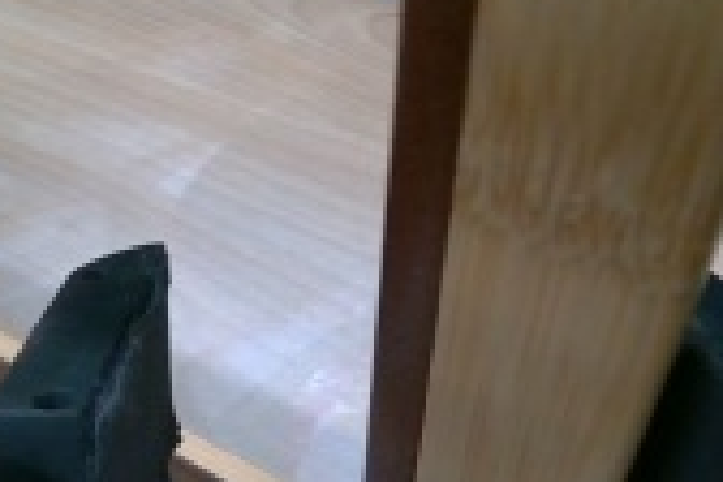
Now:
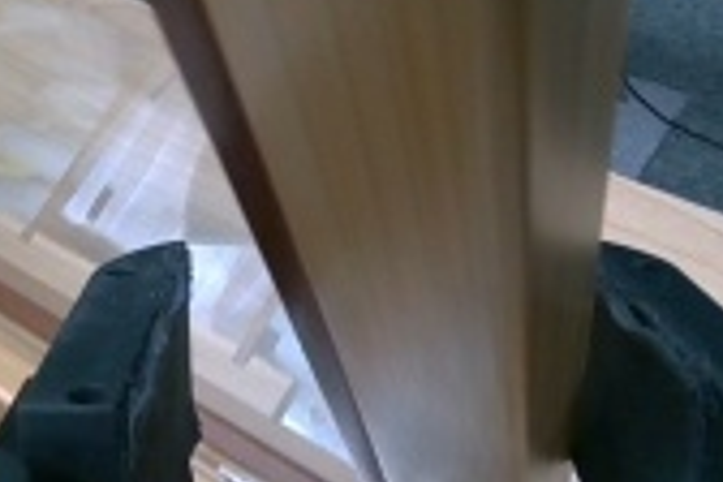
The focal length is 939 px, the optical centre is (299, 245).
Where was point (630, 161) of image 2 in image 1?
hidden
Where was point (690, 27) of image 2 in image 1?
out of view
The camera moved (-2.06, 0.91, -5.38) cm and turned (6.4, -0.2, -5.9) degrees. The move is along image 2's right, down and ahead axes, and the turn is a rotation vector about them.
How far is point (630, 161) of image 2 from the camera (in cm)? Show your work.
Same point in image 1: hidden, so can't triangulate
Depth by eye ≈ 126.9 cm
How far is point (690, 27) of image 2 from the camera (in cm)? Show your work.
Same point in image 1: out of view, so can't triangulate
Depth by eye ≈ 144.0 cm
